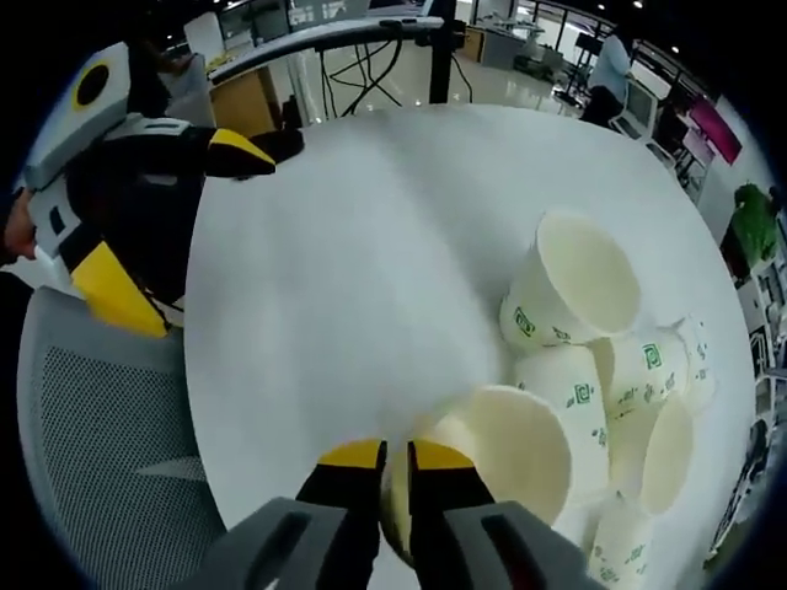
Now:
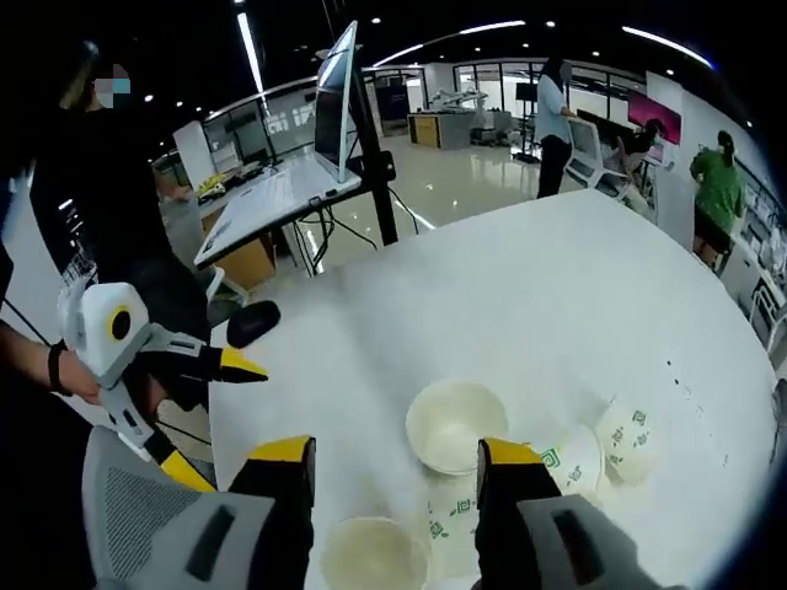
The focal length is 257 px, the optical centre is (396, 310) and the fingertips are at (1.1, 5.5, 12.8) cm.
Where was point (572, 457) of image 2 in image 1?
[669, 360]
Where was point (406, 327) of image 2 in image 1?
[469, 174]
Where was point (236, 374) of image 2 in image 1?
[233, 160]
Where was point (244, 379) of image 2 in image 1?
[246, 171]
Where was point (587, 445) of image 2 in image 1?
[679, 353]
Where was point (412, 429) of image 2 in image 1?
[544, 257]
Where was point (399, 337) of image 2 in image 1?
[461, 181]
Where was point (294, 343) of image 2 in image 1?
[322, 170]
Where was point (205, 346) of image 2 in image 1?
[194, 127]
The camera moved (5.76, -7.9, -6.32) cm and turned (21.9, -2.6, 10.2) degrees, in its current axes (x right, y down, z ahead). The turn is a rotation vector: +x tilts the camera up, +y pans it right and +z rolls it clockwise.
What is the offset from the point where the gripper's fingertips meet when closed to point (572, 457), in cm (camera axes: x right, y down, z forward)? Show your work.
In image 1: (669, 360)
Lens distortion: too large to triangulate
Depth ≈ 13.5 cm
Right of the camera ≈ 13.2 cm
Down from the camera ≈ 11.1 cm
Offset = (right, down, depth) − fingertips = (13.2, 11.1, 13.5) − (1.1, 5.5, 12.8) = (12.1, 5.6, 0.7) cm
If I closed now, would that point be between the fingertips? no
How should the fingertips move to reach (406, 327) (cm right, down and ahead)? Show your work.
In image 1: (469, 174)
Lens distortion: too large to triangulate
Depth ≈ 32.8 cm
Right of the camera = (x − centre x) × depth / focal length = (406 − 396) × 32.8 / 257 = 1.3 cm
Down from the camera = (y − centre y) × depth / focal length = (327 − 310) × 32.8 / 257 = 2.2 cm
Offset = (right, down, depth) − fingertips = (1.3, 2.2, 32.8) − (1.1, 5.5, 12.8) = (0.2, -3.3, 20.0) cm
If I closed now, would that point be between the fingertips? no
